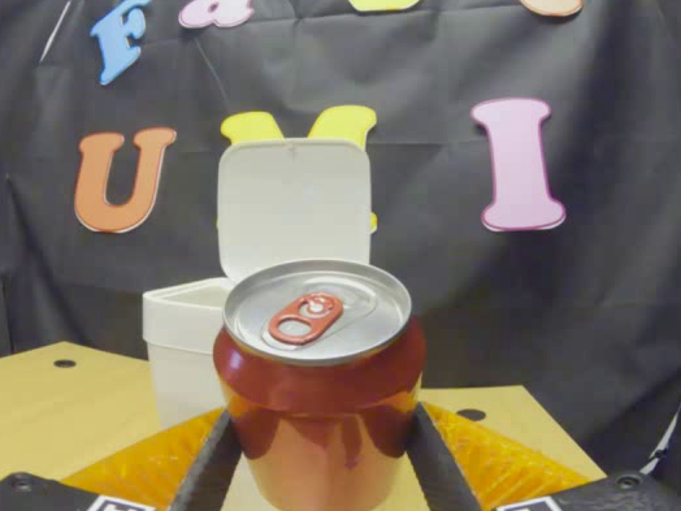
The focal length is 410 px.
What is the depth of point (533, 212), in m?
0.719
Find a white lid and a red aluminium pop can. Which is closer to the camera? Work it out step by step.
White lid: pixel (291, 180), depth ≈ 50.2 cm
Red aluminium pop can: pixel (320, 346), depth ≈ 10.7 cm
Comparison: 10.7 < 50.2
Closer to the camera: red aluminium pop can
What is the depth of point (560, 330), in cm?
71.1
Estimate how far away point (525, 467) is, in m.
0.086
